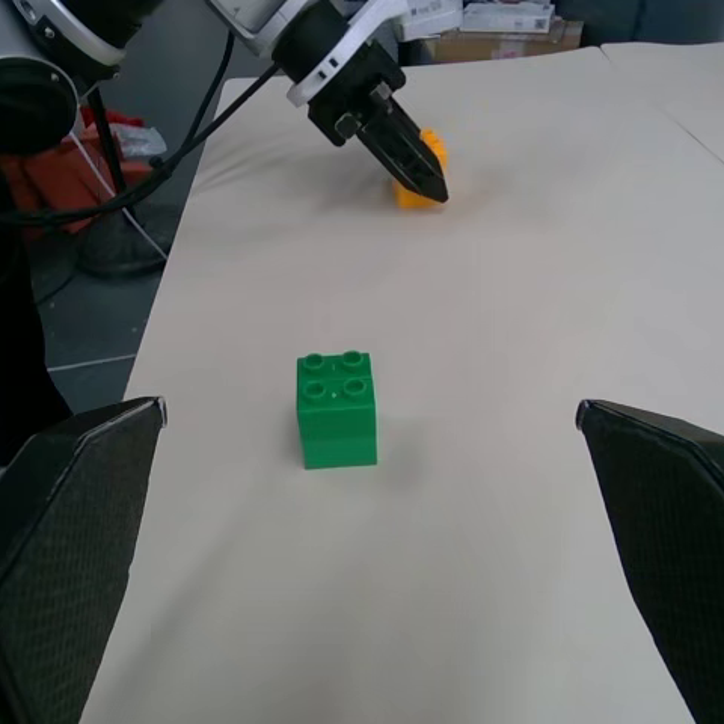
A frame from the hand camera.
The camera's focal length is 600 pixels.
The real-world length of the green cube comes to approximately 0.045 m.
